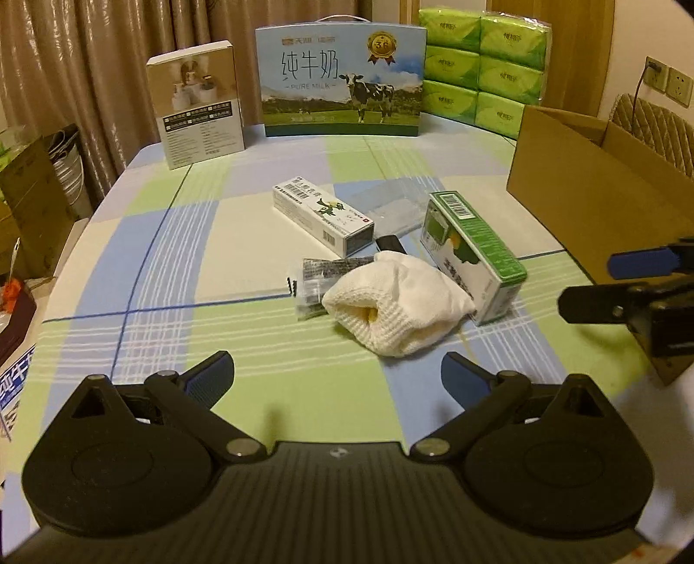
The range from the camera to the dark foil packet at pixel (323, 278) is 25.9 cm.
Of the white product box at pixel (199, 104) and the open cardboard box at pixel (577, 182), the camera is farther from the white product box.
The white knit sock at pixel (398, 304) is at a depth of 20.7 cm.
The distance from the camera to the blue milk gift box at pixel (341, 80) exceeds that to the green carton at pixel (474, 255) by 22.6 cm.
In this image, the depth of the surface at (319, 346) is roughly 23.8 cm.
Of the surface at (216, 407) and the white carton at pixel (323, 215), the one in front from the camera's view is the surface at (216, 407).
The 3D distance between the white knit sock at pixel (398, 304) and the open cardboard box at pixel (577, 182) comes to 25.5 cm.
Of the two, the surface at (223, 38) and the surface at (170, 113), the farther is the surface at (223, 38).
